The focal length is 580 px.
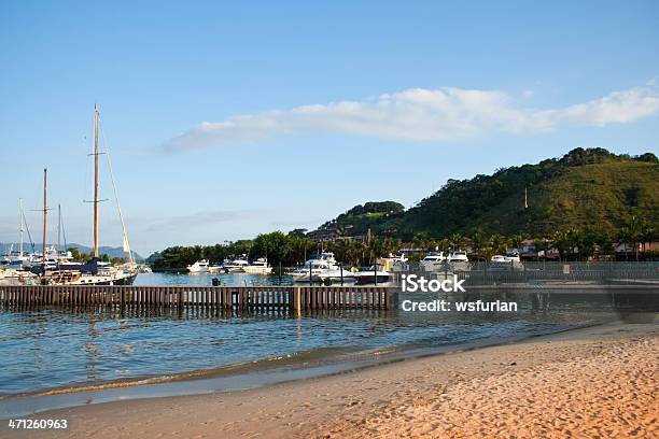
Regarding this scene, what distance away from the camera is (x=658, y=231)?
2736 inches

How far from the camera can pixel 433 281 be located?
138 ft

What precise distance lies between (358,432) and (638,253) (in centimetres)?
6641

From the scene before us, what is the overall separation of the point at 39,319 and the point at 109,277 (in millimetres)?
19542

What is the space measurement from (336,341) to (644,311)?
17.9 meters

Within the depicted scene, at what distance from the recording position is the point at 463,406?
10.6 metres

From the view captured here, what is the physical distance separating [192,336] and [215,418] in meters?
15.2

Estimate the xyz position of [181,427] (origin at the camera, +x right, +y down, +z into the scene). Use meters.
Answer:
(-2.59, 3.64, 10.21)

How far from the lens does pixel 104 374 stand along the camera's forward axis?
16.5 m

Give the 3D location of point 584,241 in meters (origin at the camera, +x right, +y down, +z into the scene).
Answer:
(31.27, 2.71, 71.81)

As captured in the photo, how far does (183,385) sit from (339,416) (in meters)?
5.95

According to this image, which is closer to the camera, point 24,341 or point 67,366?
point 67,366

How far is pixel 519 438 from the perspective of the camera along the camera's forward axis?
8.40 metres

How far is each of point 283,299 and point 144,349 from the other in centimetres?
1492

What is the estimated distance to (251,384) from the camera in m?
14.6

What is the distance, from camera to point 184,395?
1341 centimetres

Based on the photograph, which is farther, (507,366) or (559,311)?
(559,311)

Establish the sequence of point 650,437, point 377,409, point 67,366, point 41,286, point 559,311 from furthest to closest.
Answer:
point 41,286 → point 559,311 → point 67,366 → point 377,409 → point 650,437

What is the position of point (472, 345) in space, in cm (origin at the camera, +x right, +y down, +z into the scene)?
(512, 454, 2098)

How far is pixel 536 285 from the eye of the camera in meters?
37.8

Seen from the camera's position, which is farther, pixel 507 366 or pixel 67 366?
pixel 67 366

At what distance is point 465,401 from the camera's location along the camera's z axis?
431 inches

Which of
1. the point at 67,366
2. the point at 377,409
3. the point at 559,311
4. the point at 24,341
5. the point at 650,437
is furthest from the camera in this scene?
the point at 559,311
